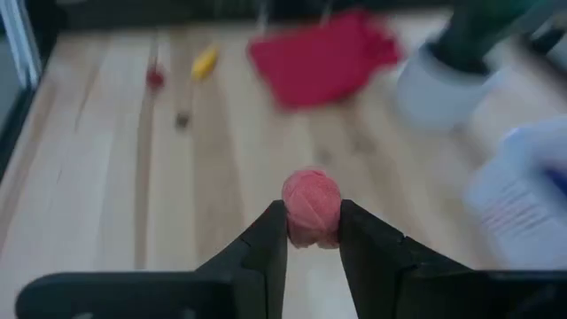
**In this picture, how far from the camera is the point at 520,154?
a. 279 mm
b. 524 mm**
a

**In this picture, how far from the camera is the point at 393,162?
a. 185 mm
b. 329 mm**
b

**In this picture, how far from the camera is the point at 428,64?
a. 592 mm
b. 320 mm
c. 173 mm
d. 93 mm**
b

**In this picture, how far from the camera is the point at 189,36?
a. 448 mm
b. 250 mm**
a

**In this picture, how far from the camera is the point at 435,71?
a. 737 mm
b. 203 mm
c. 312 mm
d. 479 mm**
c

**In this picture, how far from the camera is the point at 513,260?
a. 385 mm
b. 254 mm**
b

